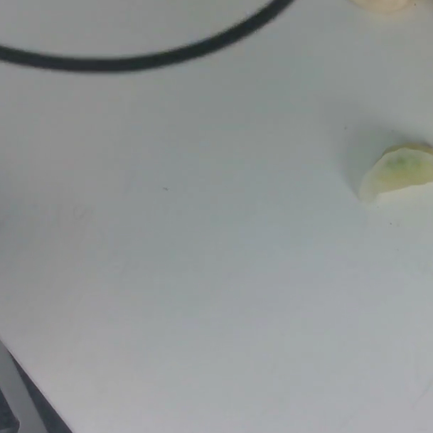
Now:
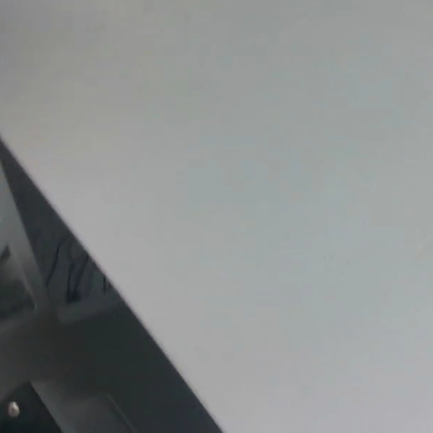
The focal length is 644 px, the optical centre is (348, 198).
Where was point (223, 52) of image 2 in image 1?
[199, 217]
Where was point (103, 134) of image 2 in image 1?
[94, 317]
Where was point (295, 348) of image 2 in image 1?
out of view
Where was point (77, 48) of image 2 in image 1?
[67, 238]
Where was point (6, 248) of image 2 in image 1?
out of view
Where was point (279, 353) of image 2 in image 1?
out of view
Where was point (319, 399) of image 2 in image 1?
out of view
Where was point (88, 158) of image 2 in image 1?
[81, 345]
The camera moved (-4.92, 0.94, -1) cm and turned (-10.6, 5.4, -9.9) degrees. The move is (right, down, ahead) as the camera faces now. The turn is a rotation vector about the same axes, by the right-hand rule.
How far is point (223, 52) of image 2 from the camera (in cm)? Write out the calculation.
Same point in image 1: (199, 217)
Lens distortion: small
With the camera's turn undone = (199, 217) rotated by (10.6, -5.4, 9.9) degrees = (140, 64)
Shift in x = 140 - 223 = -83 px
Pixels from centre = 140 - 348 = -208 px
Depth = (focal length * move right - pixels from centre * move ahead) / shift = (644 * (-4.92) - (-208) * (-1)) / (-83) = (-3168.48 - 208) / (-83) = -3376.48 / (-83) = 40.7 cm
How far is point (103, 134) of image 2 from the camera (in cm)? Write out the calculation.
Same point in image 1: (94, 317)
Lens distortion: small
With the camera's turn undone = (94, 317) rotated by (10.6, -5.4, 9.9) degrees = (17, 148)
Shift in x = 17 - 103 = -86 px
Pixels from centre = 17 - 348 = -331 px
Depth = (focal length * move right - pixels from centre * move ahead) / shift = (644 * (-4.92) - (-331) * (-1)) / (-86) = (-3168.48 - 331) / (-86) = -3499.48 / (-86) = 40.7 cm
